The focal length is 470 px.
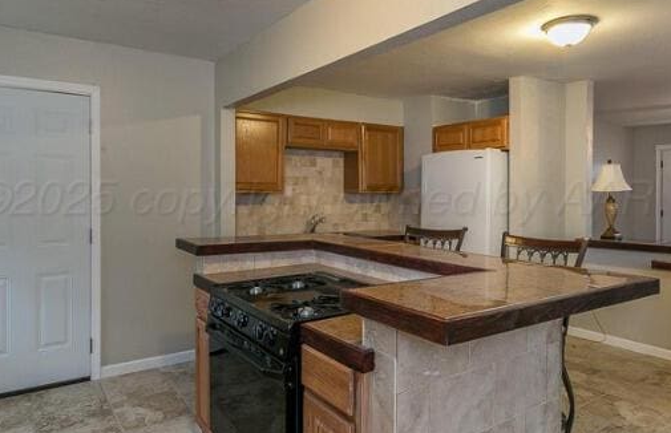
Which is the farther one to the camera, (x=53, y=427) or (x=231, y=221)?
(x=231, y=221)

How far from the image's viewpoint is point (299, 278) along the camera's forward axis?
2.33m

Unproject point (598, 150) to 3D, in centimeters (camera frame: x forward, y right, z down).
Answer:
(682, 375, -95)

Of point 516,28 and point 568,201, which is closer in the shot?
point 516,28

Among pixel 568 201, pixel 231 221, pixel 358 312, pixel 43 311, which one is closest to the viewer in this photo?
pixel 358 312

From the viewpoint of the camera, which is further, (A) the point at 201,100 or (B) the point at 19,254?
(A) the point at 201,100

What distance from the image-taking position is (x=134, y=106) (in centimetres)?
333

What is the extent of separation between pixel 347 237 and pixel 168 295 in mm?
1549

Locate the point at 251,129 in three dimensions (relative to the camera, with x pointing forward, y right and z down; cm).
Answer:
(393, -72, -75)

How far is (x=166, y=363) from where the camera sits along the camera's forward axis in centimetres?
354

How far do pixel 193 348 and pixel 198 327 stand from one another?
1404 millimetres

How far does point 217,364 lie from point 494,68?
3.13 meters

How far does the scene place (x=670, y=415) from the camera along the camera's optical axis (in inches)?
112

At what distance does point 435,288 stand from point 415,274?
2.43ft

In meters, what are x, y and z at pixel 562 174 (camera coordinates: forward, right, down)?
(4.37, 2.08, -0.39)

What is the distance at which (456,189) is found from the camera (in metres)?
4.17

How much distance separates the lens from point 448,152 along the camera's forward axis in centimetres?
433

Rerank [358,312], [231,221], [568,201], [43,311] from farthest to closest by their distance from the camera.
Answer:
[568,201] → [231,221] → [43,311] → [358,312]

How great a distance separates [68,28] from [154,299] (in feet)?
6.45

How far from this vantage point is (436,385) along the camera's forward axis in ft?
4.15

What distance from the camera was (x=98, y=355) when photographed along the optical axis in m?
3.26

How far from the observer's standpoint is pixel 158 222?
3468mm

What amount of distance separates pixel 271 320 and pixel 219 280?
28.6 inches
